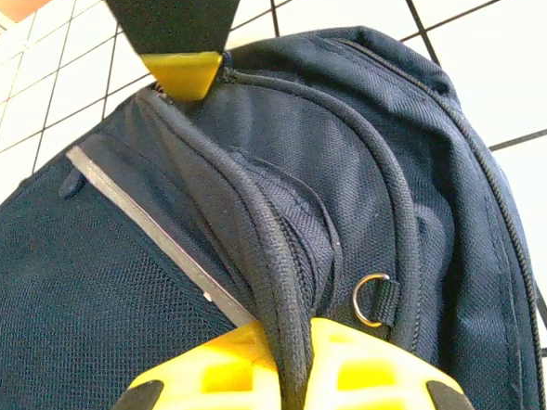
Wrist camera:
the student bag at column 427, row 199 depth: 0.128m.
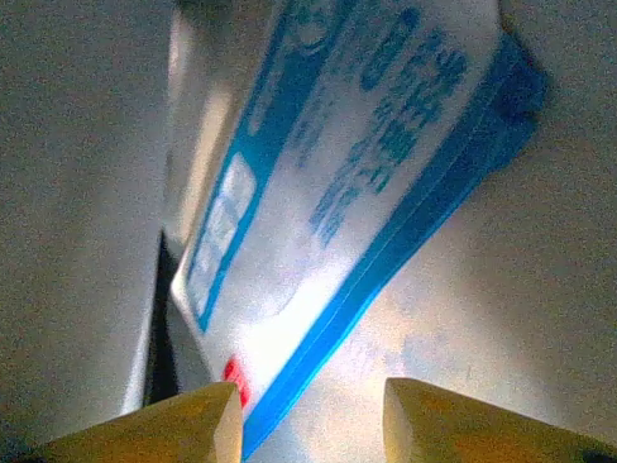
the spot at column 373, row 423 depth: 0.148m.
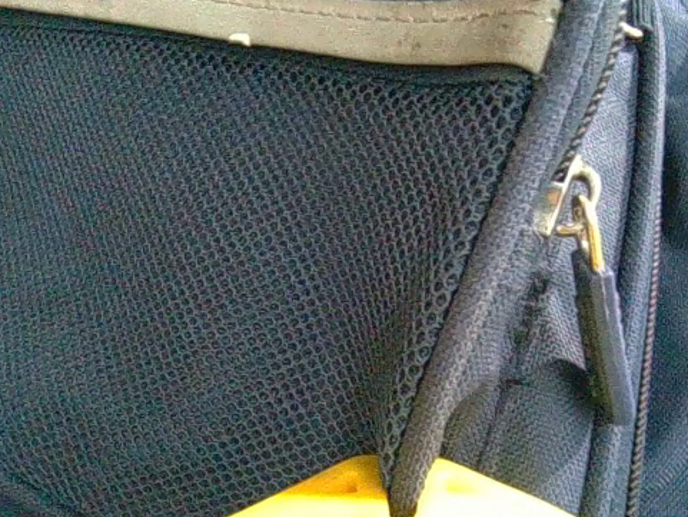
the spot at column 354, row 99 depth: 0.100m.
